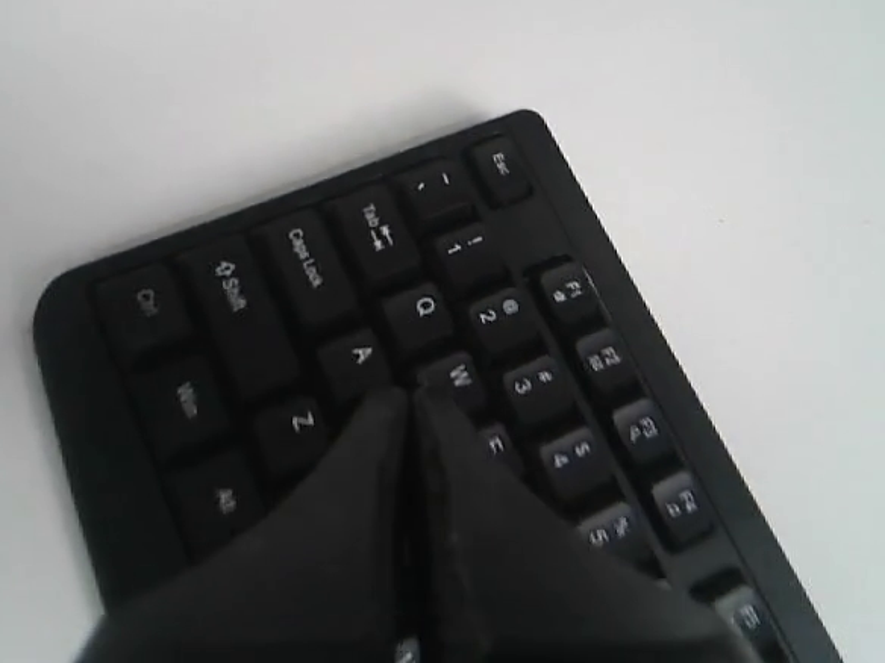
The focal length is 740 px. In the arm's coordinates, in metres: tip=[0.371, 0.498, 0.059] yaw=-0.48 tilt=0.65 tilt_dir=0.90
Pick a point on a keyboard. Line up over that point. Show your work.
Keyboard: pixel (209, 353)
Spot straight below the gripper: (357, 481)
Error right in the picture: about -0.037 m
Error up in the picture: about 0.028 m
Picture right, in the arm's axes = (cos(yaw), sin(yaw)) = (cos(-0.48), sin(-0.48)) = (0.887, -0.462)
Picture up, in the arm's axes = (-sin(yaw), cos(yaw)) = (0.462, 0.887)
Move = error right * picture right + error up * picture up = -0.037 * (0.887, -0.462) + 0.028 * (0.462, 0.887) = (-0.020, 0.042) m
New position = tip + move = (0.371, 0.498) + (-0.020, 0.042) = (0.351, 0.540) m
Distance to move = sqrt((-0.020)^2 + 0.042^2) = 0.047 m
Lined up to begin with (within 0.02 m)? 0.047 >= 0.02, so no
